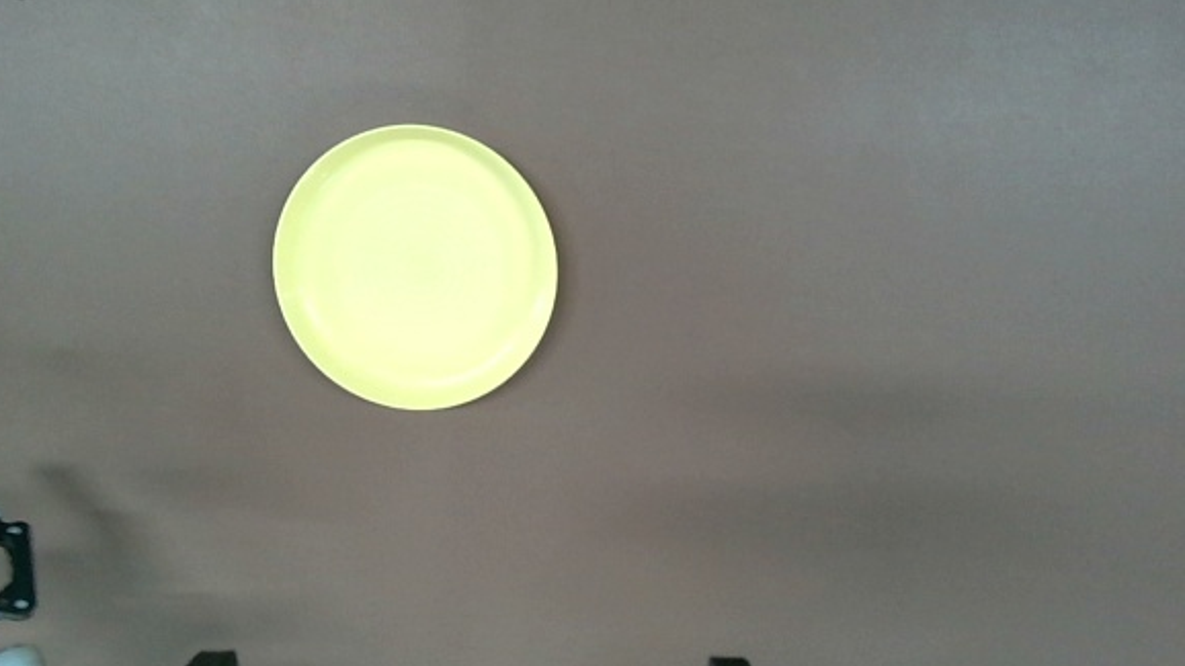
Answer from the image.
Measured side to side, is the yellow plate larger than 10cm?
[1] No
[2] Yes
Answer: [2] Yes
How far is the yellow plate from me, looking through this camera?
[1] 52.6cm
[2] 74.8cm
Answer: [1] 52.6cm
